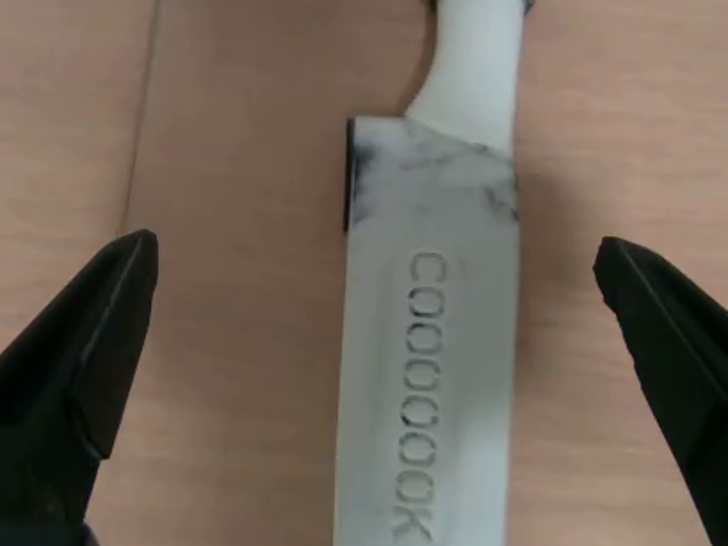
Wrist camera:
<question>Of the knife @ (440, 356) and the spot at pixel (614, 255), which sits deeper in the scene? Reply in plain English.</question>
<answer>Of the two, the knife @ (440, 356) and the spot at pixel (614, 255), the farther is the knife @ (440, 356).</answer>
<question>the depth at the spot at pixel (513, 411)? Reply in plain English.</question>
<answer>The range from the camera to the spot at pixel (513, 411) is 16.8 cm.</answer>
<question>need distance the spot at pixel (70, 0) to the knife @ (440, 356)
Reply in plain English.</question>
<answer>The vector from the spot at pixel (70, 0) to the knife @ (440, 356) has a length of 16.5 cm.</answer>
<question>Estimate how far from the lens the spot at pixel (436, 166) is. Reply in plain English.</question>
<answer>From the viewpoint of this photo, the spot at pixel (436, 166) is 16.4 cm away.</answer>
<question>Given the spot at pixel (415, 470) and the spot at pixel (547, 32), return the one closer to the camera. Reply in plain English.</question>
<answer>Depth-wise, of the spot at pixel (415, 470) and the spot at pixel (547, 32), the nearer is the spot at pixel (415, 470).</answer>
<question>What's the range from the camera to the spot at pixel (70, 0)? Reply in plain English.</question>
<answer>The picture puts the spot at pixel (70, 0) at a depth of 18.6 cm.</answer>
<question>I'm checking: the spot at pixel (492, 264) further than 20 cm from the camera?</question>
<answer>no</answer>
